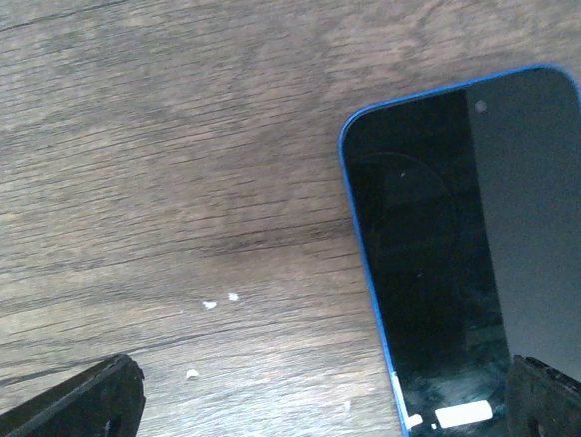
gripper aim correction toward the phone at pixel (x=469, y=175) (cm; positive means left and up):
(-4.3, 4.0)
the phone forward offset from the jaw tips along the gripper's pointing direction (cm):
4.2
